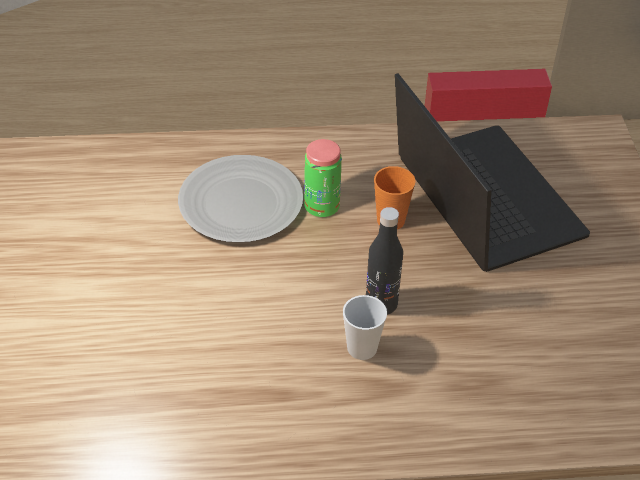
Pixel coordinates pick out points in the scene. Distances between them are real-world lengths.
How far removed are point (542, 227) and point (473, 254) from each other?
161mm

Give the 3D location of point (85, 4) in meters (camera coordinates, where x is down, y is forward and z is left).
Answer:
(-0.943, 4.159, 0.939)

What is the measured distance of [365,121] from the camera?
3690 mm

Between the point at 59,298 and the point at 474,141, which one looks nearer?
the point at 59,298

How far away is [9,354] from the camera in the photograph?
1.806m

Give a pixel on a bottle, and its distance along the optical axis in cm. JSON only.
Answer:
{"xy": [385, 262], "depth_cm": 177.8}

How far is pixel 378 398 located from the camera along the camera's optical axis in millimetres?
1755

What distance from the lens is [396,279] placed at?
1.819 metres

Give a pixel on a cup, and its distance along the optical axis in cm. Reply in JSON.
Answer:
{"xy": [363, 317], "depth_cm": 181.1}

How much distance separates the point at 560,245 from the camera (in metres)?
1.996

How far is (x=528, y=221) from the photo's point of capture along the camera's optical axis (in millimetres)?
2032

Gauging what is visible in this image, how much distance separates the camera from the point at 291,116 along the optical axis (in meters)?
3.702

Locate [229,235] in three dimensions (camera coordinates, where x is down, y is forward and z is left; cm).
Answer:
(-0.9, 199.1, 17.3)

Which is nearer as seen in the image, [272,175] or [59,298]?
[59,298]

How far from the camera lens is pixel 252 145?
219.1 cm

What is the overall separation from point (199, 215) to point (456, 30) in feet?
7.608

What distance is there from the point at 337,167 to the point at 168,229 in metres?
0.352

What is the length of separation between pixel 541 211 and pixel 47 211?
975 mm

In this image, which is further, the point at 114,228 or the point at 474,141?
the point at 474,141
